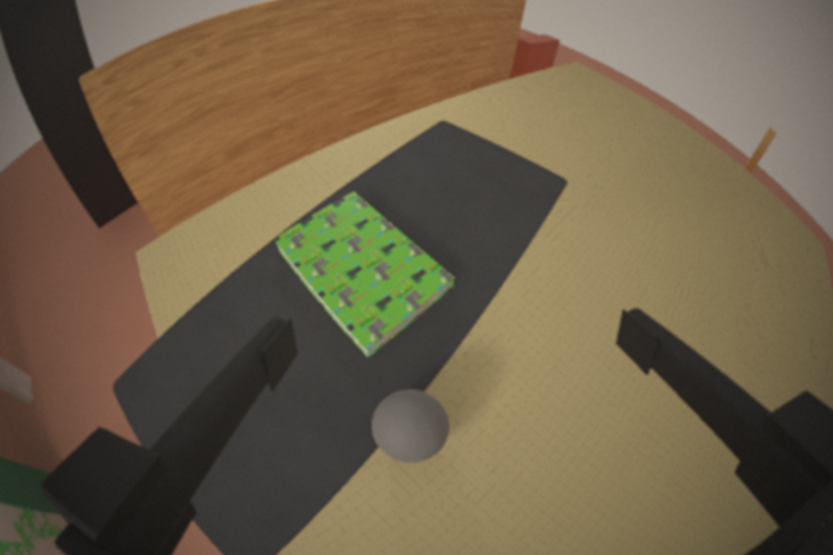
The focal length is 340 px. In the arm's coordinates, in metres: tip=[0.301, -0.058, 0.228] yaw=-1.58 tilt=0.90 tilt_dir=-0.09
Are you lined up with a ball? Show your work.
Ball: at (410, 426)
Where the gripper would land if lowered straight down: (424, 422)
Offset right in the image ≈ -0.010 m
Offset up in the image ≈ -0.004 m
Image right, in the arm's axes = (cos(yaw), sin(yaw)) = (cos(-1.58), sin(-1.58)) = (-0.009, -1.000)
Image up, in the arm's axes = (-sin(yaw), cos(yaw)) = (1.000, -0.009)
Move = offset right * image right + offset up * image up = -0.010 * (-0.009, -1.000) + (-0.004) * (1.000, -0.009) = (-0.004, 0.010) m
New position = tip + move = (0.301, -0.058) + (-0.004, 0.010) = (0.297, -0.048) m
Distance to move = sqrt((-0.004)^2 + 0.010^2) = 0.011 m
Lined up (within 0.02 m)? 0.011 < 0.02, so yes
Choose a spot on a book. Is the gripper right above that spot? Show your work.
Book: at (363, 271)
Where the gripper would land if lowered straight down: (424, 422)
Offset right in the image ≈ -0.064 m
Offset up in the image ≈ 0.168 m
Image right, in the arm's axes = (cos(yaw), sin(yaw)) = (cos(-1.58), sin(-1.58)) = (-0.009, -1.000)
Image up, in the arm's axes = (-sin(yaw), cos(yaw)) = (1.000, -0.009)
Move = offset right * image right + offset up * image up = -0.064 * (-0.009, -1.000) + 0.168 * (1.000, -0.009) = (0.169, 0.062) m
New position = tip + move = (0.301, -0.058) + (0.169, 0.062) = (0.470, 0.004) m
Distance to move = sqrt(0.169^2 + 0.062^2) = 0.180 m
Lined up (within 0.02 m)? 0.180 >= 0.02, so no
